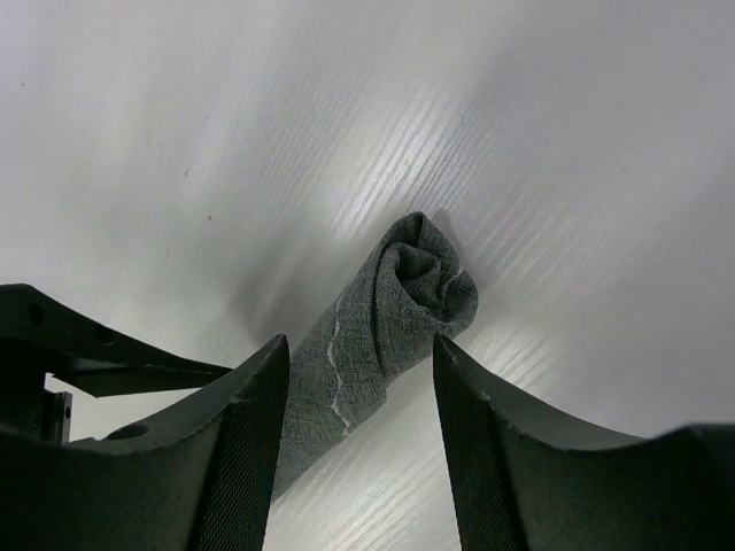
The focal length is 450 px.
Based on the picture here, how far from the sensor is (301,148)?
218mm

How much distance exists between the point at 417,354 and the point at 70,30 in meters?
0.283

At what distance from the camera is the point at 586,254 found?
0.564 feet

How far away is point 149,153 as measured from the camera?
26.5cm

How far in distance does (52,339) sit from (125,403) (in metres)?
0.186

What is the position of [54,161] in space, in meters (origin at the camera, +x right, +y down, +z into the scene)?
(-0.214, -0.076, 0.310)

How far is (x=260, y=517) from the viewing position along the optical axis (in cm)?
10.6

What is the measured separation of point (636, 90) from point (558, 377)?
0.366 feet

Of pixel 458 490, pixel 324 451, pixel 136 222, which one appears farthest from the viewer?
pixel 136 222

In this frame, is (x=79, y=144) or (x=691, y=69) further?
(x=79, y=144)

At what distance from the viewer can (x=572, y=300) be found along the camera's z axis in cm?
17.8

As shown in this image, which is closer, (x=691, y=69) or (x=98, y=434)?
(x=691, y=69)

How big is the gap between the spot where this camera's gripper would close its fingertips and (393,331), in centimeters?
2.3

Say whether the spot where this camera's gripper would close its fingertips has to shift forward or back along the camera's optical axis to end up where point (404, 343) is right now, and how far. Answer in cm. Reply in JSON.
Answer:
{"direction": "forward", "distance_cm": 2.1}

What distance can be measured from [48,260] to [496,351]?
33.0 centimetres

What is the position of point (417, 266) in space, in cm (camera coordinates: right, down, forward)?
(2.3, -0.3, 19.6)

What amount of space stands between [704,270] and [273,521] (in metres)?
0.272

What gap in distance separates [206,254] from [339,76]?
0.418ft

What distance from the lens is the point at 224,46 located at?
0.225m

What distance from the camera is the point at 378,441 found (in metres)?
0.234

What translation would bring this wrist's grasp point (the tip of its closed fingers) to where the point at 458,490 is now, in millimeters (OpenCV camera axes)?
(25, 33, -38)

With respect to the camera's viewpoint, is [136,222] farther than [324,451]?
Yes

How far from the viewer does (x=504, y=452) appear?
0.243ft

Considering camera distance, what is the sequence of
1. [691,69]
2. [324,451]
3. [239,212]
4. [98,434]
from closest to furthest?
[691,69] < [324,451] < [239,212] < [98,434]

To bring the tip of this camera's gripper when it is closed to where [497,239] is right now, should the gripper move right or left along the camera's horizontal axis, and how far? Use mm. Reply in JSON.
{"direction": "right", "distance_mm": 56}

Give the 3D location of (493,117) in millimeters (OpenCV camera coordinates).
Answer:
(50, -60, 176)

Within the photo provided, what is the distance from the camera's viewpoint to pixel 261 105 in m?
0.223
